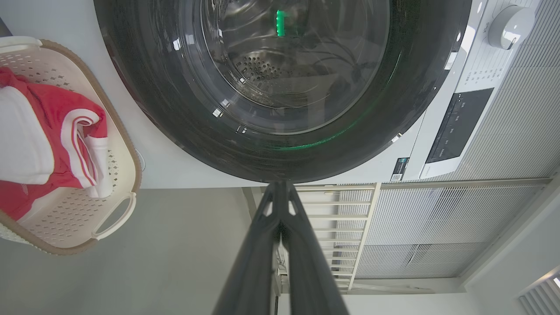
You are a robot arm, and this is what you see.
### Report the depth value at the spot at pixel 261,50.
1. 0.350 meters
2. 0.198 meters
1

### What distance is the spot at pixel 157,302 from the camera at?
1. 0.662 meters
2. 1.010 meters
1

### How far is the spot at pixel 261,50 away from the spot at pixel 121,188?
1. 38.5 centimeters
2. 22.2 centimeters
1

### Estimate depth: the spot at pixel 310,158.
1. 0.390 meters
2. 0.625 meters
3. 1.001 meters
1

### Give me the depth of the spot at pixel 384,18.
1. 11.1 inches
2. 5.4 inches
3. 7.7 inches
1

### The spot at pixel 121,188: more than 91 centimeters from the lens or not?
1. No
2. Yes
1

